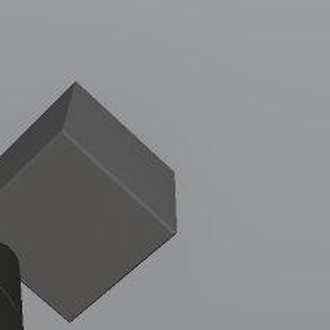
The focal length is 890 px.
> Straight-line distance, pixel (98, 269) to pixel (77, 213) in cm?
1.7
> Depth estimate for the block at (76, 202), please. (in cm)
22.2
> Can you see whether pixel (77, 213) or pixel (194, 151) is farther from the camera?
pixel (194, 151)
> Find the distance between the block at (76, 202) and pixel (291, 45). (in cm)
7.3
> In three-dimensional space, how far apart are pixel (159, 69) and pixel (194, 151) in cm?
2.6
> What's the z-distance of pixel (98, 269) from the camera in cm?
23.0
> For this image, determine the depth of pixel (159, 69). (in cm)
25.0
